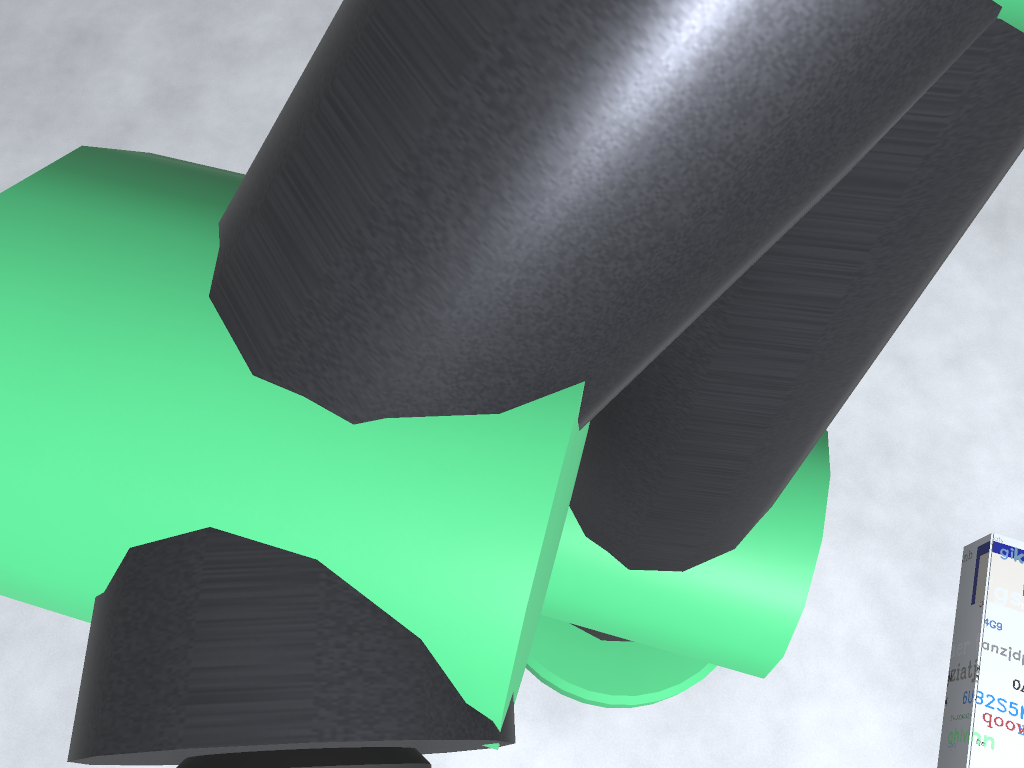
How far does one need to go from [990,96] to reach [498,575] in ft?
0.350

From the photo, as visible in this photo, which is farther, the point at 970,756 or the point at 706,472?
the point at 970,756

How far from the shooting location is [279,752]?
0.473 feet

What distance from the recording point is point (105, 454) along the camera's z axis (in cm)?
14.5

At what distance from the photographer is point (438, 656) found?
14.3 centimetres

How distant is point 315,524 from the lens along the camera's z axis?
5.49 inches

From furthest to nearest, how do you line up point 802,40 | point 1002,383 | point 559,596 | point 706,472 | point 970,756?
1. point 1002,383
2. point 970,756
3. point 559,596
4. point 706,472
5. point 802,40

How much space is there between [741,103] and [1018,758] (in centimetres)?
43.0

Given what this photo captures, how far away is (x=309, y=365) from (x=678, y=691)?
0.345 meters

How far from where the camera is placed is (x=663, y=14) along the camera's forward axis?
99 millimetres

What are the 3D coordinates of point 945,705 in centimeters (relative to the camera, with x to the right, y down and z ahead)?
(23.3, 17.3, 44.3)

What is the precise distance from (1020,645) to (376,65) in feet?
1.490

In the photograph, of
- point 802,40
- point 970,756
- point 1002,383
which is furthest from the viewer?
point 1002,383

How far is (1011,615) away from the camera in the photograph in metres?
0.432

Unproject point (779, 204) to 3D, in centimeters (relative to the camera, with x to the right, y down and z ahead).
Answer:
(4.0, -2.7, 12.2)

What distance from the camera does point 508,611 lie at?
13.6cm

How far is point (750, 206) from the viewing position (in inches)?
4.71

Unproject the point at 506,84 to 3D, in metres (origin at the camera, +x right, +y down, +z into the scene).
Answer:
(-0.001, -0.039, 0.108)

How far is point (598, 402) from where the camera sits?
15.1 centimetres

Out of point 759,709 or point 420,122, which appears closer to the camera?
point 420,122

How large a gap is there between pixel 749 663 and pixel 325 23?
584mm

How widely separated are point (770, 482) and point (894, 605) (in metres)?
0.280

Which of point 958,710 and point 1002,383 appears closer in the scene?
point 958,710
